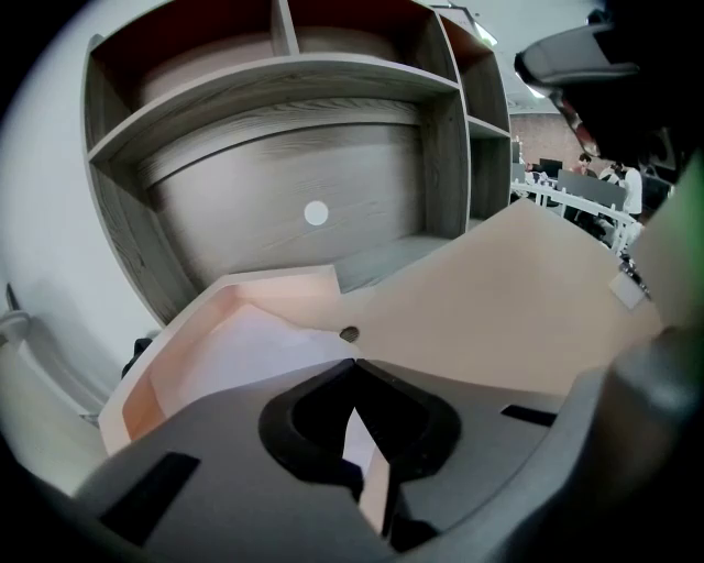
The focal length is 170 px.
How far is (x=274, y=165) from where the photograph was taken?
0.253 m

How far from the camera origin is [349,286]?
0.283 metres

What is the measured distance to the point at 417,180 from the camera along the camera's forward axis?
376 millimetres

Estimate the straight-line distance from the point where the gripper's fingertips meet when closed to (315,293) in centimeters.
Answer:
16.3

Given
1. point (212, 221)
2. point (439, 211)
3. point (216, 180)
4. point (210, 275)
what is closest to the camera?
point (216, 180)

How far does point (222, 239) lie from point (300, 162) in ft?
0.697

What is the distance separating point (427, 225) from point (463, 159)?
19.9 cm

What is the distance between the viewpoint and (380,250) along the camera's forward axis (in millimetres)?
385

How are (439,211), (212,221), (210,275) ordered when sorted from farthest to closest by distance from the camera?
1. (439,211)
2. (210,275)
3. (212,221)

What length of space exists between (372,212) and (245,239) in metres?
0.281

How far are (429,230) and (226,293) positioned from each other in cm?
50.2

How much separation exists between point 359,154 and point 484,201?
48.1cm

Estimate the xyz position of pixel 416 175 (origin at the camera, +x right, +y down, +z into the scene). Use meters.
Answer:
(0.163, -0.266, 0.368)

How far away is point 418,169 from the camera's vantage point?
36.3cm

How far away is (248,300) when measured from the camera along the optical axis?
0.264 m

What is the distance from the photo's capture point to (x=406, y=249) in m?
0.371

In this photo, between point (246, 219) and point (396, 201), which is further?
point (396, 201)

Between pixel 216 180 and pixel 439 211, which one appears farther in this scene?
pixel 439 211

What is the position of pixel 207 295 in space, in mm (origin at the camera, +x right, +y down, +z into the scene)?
(-238, 25, 223)

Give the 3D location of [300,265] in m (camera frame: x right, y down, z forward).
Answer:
(-0.116, -0.033, 0.368)

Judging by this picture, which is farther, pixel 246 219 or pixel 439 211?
pixel 439 211

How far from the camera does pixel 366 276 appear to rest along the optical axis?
0.301 m

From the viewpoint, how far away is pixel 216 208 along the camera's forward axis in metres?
0.245

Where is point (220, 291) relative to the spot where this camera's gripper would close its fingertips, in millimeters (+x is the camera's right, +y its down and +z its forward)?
(-223, -34, 121)

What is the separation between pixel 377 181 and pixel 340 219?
0.122 m

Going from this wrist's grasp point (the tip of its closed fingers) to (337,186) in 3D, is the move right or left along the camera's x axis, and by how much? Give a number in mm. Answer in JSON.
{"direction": "left", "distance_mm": 39}
